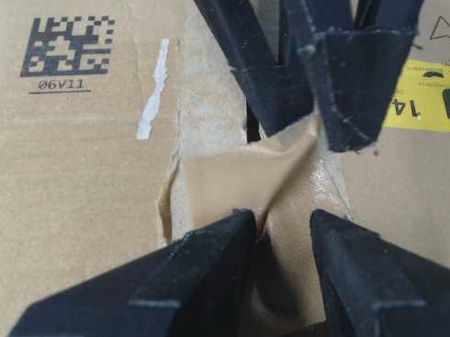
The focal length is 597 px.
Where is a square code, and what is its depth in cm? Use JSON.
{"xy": [69, 46], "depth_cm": 21.6}
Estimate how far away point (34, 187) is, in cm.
18.6
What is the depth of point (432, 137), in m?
0.199
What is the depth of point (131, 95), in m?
0.203
